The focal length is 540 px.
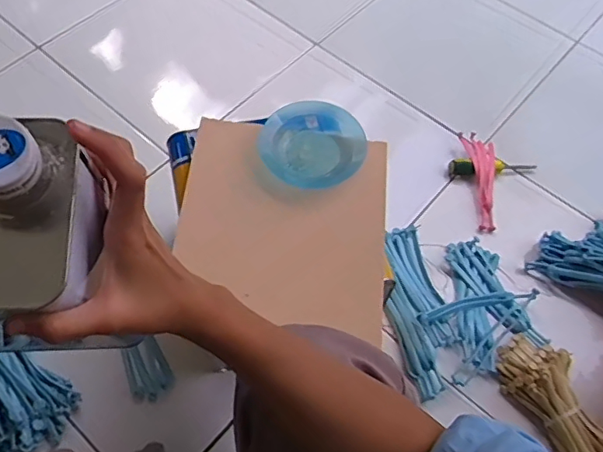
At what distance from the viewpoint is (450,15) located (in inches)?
48.58

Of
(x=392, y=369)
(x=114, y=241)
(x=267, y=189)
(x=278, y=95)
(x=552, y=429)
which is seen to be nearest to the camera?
(x=114, y=241)

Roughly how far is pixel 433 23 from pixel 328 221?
86.9 cm

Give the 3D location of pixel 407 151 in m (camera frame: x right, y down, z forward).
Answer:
(0.205, -0.145, 1.037)

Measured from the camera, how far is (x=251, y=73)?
48.30 inches

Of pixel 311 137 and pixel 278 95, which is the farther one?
pixel 278 95

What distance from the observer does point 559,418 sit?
710 millimetres

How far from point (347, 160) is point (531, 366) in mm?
390

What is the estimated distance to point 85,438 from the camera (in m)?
0.716

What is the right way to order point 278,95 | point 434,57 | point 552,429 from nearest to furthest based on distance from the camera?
point 552,429, point 278,95, point 434,57

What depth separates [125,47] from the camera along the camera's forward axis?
1.405 metres

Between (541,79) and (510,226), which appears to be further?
(541,79)

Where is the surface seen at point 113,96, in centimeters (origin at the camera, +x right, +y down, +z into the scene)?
(-53.3, -36.8, 151.3)

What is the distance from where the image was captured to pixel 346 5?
56.19 inches

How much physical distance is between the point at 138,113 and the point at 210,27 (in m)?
0.426

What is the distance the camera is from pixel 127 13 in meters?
1.338

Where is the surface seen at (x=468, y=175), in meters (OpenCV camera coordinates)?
(0.289, -0.087, 0.928)

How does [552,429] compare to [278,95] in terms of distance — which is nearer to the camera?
[552,429]

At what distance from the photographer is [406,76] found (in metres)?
1.474

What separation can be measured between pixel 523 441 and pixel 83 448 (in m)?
0.594

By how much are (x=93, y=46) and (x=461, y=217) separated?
1.061 meters

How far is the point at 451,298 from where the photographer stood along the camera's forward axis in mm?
816
